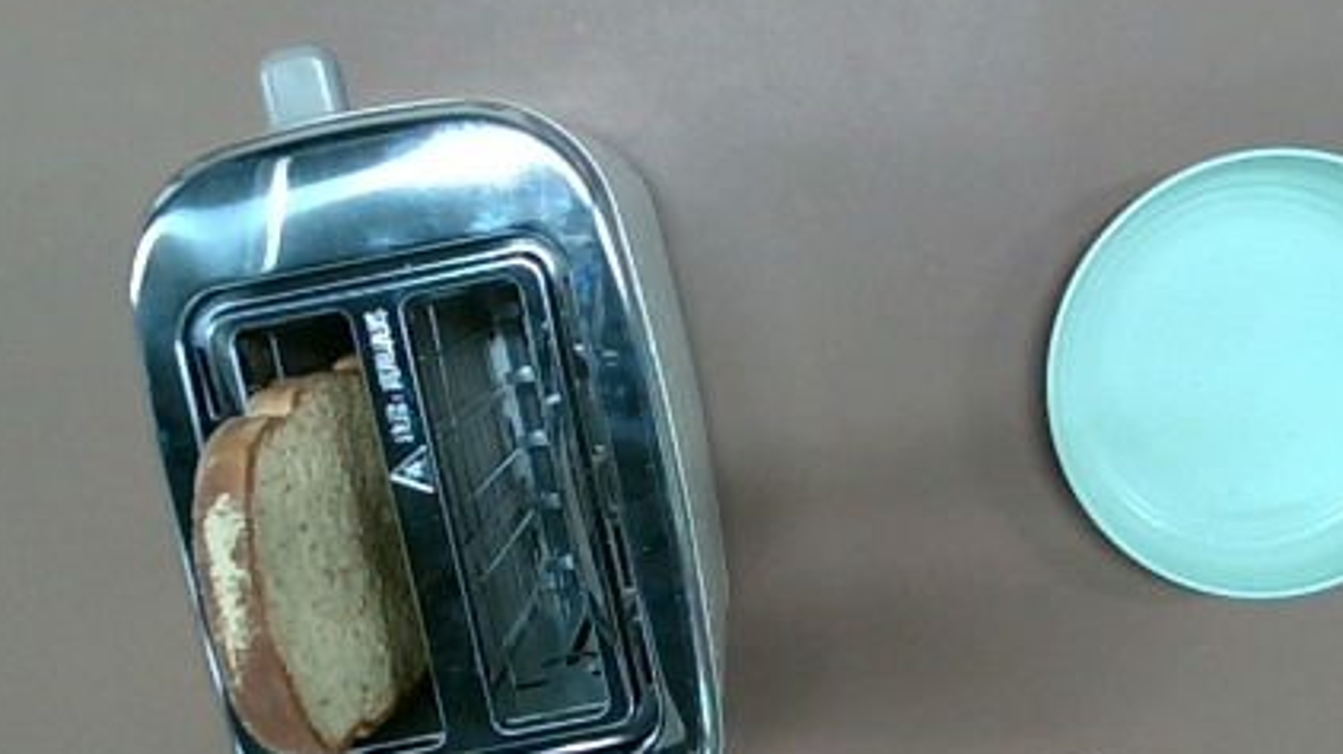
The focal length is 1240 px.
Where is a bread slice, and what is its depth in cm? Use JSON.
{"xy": [303, 571], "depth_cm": 34.8}
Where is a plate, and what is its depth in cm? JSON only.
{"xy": [1271, 348], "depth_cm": 55.1}
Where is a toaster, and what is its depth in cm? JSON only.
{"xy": [466, 249], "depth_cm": 36.3}
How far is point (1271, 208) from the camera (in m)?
0.54
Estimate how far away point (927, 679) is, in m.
0.57
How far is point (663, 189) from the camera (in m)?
0.55
